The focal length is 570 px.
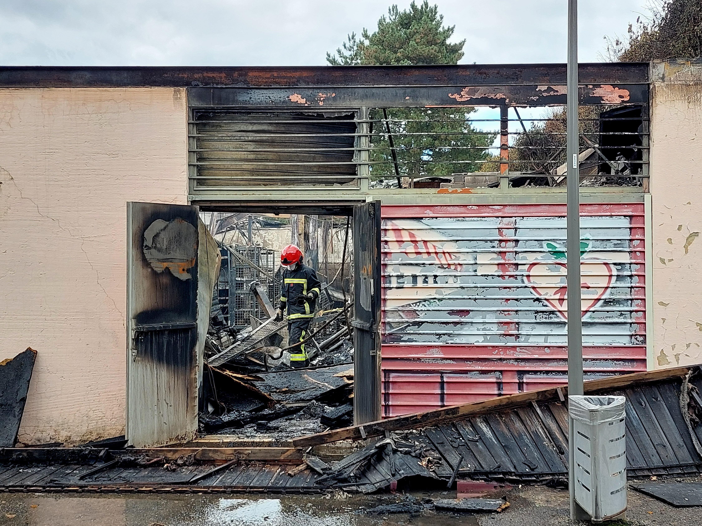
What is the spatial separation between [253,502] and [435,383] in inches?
96.7

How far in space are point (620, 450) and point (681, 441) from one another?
1.75 meters

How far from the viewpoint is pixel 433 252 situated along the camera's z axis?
646 cm

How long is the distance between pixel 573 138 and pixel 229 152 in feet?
12.9

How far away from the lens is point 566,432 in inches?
225

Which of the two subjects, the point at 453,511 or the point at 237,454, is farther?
the point at 237,454

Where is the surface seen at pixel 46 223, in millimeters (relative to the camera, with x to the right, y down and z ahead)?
(-3519, -452, 6613)

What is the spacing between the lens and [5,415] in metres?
6.35

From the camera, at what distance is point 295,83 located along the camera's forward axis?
21.5 ft

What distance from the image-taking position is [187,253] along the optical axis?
650cm

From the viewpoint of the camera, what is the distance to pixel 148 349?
6.12 metres

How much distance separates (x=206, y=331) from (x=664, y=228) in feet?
18.0

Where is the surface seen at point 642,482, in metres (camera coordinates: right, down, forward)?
(2.71, 2.04, 5.32)

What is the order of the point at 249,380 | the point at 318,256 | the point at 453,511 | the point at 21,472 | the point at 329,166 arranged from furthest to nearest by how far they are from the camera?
the point at 318,256
the point at 249,380
the point at 329,166
the point at 21,472
the point at 453,511

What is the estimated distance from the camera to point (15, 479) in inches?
216

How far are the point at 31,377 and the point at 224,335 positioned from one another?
5647 millimetres

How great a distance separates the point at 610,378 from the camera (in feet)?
19.5

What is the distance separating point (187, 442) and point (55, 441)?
152 centimetres

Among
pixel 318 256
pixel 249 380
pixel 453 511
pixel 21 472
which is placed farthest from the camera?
pixel 318 256

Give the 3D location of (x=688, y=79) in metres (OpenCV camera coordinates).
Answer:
(3.72, -2.03, 6.31)

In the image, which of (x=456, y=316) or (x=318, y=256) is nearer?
(x=456, y=316)

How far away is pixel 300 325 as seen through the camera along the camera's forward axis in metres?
10.2

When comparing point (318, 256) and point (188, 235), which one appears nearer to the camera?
point (188, 235)
